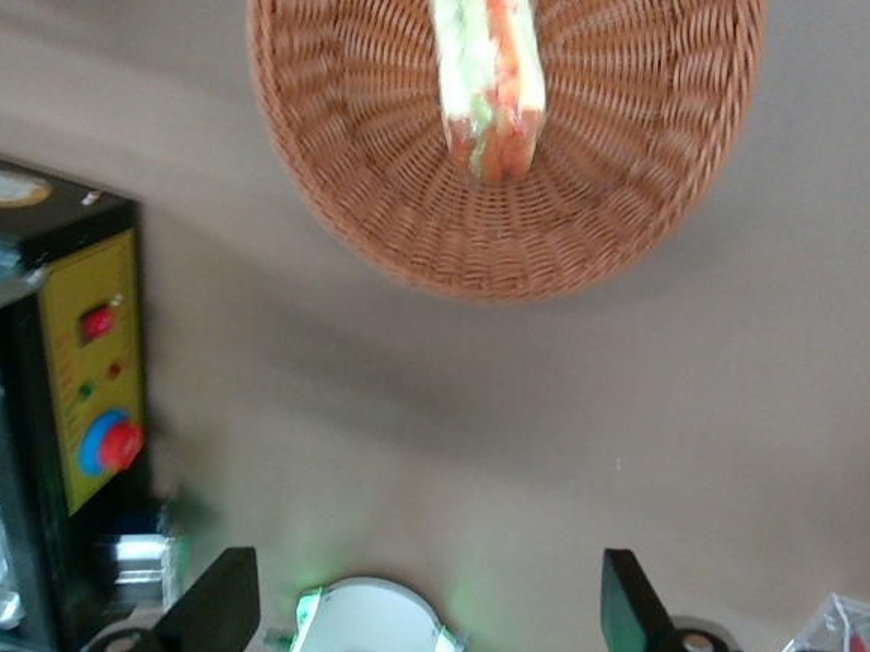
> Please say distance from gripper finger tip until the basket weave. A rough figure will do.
roughly 0.33 m
